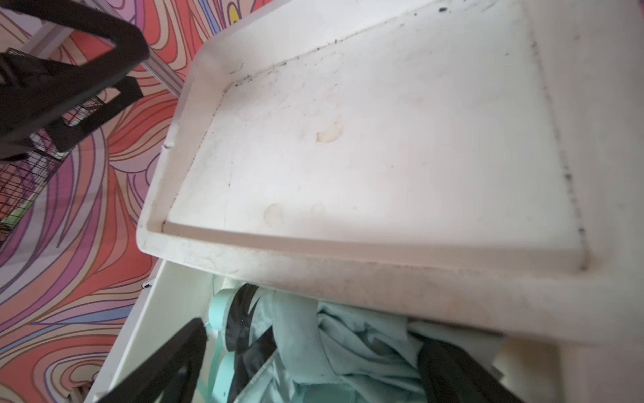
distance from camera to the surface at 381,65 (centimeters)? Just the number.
15.5
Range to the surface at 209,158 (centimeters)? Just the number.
21.1
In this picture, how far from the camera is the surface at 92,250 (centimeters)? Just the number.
53.7
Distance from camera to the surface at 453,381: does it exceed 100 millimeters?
no
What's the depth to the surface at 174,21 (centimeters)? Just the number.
48.5
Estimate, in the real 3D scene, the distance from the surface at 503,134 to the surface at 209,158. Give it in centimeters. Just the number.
21.2
